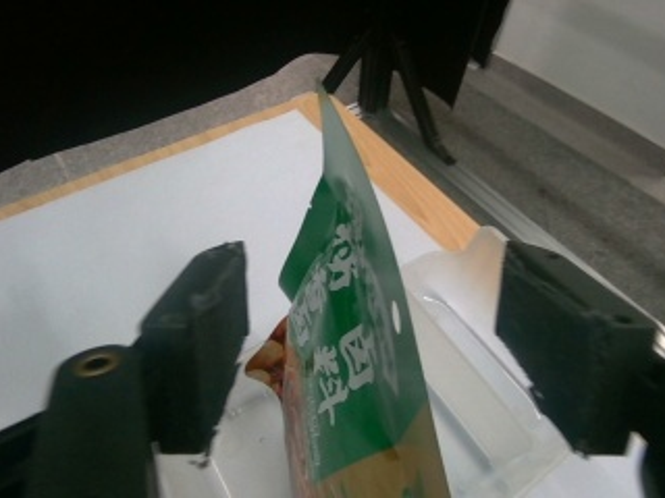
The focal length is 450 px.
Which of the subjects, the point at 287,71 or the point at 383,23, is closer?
the point at 383,23

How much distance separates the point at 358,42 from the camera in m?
1.432

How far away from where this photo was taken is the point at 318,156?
1.523 feet

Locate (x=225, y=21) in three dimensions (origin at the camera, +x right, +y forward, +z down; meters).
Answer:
(-0.298, 1.256, -0.635)

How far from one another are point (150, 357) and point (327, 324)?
0.102m

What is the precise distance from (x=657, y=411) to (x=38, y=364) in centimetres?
37.1

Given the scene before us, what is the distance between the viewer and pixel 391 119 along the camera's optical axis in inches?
62.61

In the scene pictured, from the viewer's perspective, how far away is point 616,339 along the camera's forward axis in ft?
0.214

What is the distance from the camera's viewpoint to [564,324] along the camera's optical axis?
7.4 cm

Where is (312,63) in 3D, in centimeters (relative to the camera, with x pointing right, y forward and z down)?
(-7.5, 171.5, -70.8)

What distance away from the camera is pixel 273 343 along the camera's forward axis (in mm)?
282

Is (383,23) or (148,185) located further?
(383,23)

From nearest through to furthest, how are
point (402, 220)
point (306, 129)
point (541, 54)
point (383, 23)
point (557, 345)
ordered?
point (557, 345) → point (402, 220) → point (306, 129) → point (383, 23) → point (541, 54)

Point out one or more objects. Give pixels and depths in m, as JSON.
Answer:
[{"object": "tub", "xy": [476, 343], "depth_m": 0.328}, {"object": "pouch", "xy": [360, 343], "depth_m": 0.138}]

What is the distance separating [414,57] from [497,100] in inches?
17.46

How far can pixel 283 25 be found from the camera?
137.7cm

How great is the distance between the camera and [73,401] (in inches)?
2.26

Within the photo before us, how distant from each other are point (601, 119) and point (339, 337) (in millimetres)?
1704
